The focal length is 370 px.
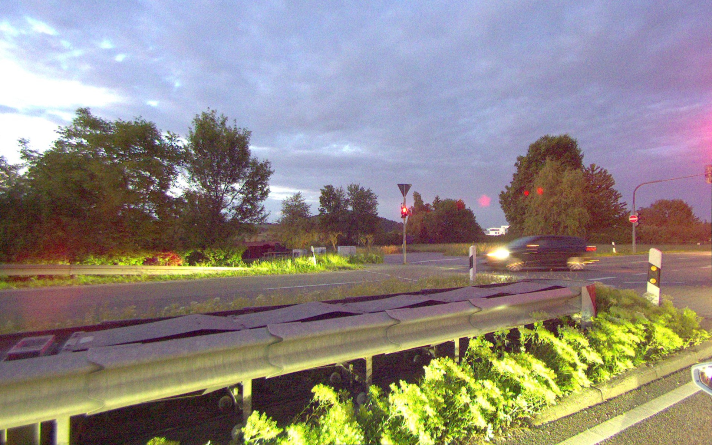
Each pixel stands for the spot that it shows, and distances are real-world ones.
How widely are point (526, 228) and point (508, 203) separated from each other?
6.32m

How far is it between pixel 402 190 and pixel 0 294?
1660 cm

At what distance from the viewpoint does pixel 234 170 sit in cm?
1738

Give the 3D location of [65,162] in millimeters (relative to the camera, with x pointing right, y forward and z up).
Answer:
(-12681, 15773, 2601)

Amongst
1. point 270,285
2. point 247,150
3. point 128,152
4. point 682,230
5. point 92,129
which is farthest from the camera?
point 682,230

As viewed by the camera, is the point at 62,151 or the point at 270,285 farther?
the point at 62,151

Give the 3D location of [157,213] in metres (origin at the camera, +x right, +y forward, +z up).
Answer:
(-8.79, 15.95, 0.48)

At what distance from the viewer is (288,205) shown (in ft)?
243

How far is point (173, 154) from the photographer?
50.5ft

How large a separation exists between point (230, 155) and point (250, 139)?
1.29m

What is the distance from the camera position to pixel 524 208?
3834 centimetres

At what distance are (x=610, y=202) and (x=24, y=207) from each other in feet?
140

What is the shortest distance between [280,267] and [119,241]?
6.91m

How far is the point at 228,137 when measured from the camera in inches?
656

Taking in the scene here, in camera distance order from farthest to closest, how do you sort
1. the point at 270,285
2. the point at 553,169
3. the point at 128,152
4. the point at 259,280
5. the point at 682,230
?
the point at 682,230 > the point at 553,169 > the point at 128,152 > the point at 259,280 > the point at 270,285

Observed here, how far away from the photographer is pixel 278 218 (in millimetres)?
70375

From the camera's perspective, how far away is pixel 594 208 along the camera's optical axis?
3574 centimetres

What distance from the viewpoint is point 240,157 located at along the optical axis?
16466 millimetres

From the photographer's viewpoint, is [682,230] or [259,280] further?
[682,230]

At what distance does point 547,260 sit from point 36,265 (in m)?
20.0

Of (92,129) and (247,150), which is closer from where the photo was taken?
(92,129)

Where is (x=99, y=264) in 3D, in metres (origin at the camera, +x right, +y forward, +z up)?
(-10.35, 14.57, -1.51)

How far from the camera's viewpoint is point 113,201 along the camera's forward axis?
52.2ft
